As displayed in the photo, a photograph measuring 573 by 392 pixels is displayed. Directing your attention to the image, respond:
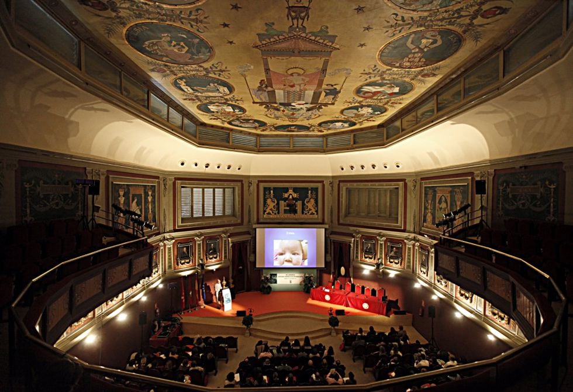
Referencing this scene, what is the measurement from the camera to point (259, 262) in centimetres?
1648

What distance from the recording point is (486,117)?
7.30 meters

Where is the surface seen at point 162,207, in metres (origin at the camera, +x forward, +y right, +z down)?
(13.20, -5.71, 0.53)

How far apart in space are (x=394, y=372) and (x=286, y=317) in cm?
625

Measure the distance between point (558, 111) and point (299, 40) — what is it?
540cm

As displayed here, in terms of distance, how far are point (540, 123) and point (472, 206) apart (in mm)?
4180

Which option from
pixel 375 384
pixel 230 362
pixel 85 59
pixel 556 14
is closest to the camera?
pixel 375 384

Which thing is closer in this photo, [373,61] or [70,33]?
[70,33]

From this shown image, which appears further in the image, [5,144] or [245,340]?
[245,340]

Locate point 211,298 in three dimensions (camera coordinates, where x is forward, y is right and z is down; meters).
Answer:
(15.29, -4.02, 5.48)

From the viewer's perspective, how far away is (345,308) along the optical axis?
14.8 meters

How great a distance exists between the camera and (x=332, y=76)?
777 cm

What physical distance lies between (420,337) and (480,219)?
20.4 ft

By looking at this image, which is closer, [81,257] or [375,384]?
[375,384]

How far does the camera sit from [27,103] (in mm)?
5480

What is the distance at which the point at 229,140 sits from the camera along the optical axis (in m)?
14.1

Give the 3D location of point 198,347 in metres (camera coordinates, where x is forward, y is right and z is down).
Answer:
(10.42, -3.21, 5.51)

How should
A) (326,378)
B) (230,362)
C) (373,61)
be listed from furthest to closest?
(230,362) > (326,378) > (373,61)

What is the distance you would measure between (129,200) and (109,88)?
222 inches

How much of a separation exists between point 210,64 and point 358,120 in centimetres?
738

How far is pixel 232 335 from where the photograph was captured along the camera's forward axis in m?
13.0

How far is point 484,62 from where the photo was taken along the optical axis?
6.46m

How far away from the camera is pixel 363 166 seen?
1532 cm
